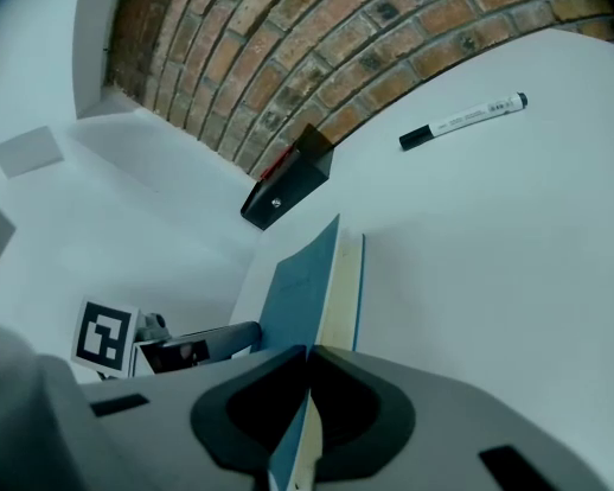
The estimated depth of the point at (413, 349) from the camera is nine centimetres.
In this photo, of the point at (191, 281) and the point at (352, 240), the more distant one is the point at (191, 281).
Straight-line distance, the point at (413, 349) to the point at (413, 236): eight centimetres.
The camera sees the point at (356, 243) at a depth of seventeen centimetres.
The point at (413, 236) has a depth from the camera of thirteen centimetres.
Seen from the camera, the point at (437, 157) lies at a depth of fourteen centimetres.
